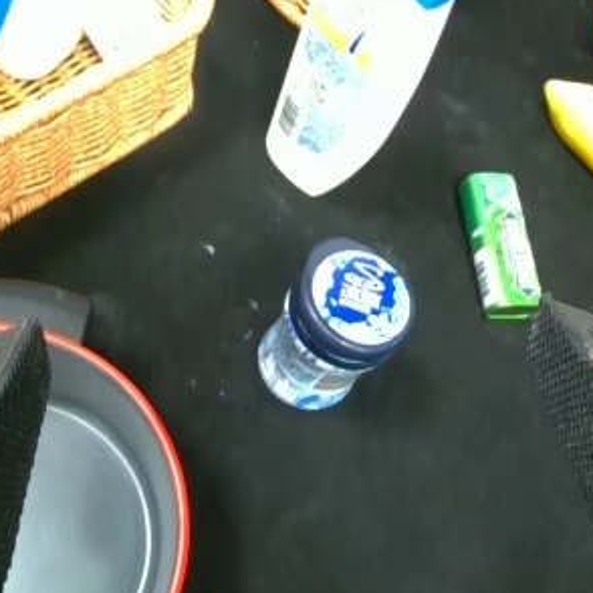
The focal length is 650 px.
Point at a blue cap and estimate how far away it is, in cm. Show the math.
Location: (349, 297)
Opposite edges: (300, 279), (405, 335)
Span in pixels = √((405 − 300)² + (335 − 279)²) = 119 px
Physical span ≈ 4.5 cm
Distance from the camera = focal length × physical span ÷ span in pixels = 650 × 4.5 ÷ 119 = 24.6 cm
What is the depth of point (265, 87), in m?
0.377
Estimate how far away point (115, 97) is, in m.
0.301
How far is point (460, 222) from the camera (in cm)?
36.9
